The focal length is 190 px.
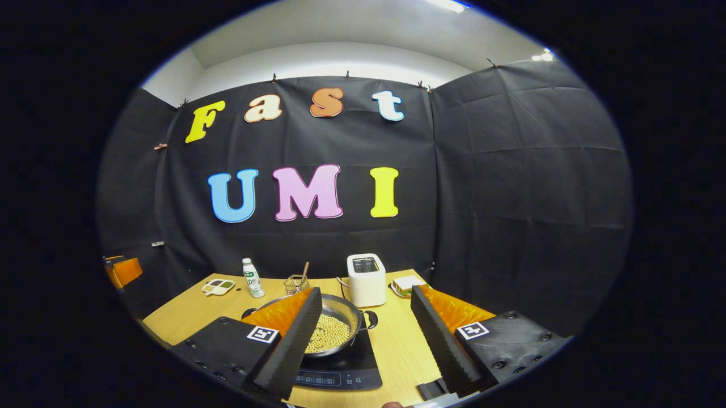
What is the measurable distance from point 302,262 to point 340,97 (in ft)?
3.662

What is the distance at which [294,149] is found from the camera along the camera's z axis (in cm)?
86.2

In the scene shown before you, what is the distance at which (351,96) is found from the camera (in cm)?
91.8

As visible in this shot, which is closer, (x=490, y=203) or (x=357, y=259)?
(x=357, y=259)

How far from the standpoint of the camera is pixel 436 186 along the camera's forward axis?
1059 mm

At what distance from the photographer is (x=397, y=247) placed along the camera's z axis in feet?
3.263

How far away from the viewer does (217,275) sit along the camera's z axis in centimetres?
69.8

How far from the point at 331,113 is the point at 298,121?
201 mm

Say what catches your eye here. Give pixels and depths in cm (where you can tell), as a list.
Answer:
- cooktop [340,368]
- bench [397,340]: 36.8 cm

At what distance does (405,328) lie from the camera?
0.419m

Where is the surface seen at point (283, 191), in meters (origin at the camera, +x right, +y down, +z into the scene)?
(-0.408, -0.096, 0.853)

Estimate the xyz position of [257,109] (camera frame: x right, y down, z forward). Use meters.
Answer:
(-0.622, -0.662, 0.773)

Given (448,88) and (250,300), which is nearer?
(250,300)

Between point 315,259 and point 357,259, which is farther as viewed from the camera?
point 315,259

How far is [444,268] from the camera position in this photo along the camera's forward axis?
1080 millimetres

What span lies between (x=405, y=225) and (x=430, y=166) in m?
0.443

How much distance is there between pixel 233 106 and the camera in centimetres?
69.7

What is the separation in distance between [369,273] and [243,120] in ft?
3.572
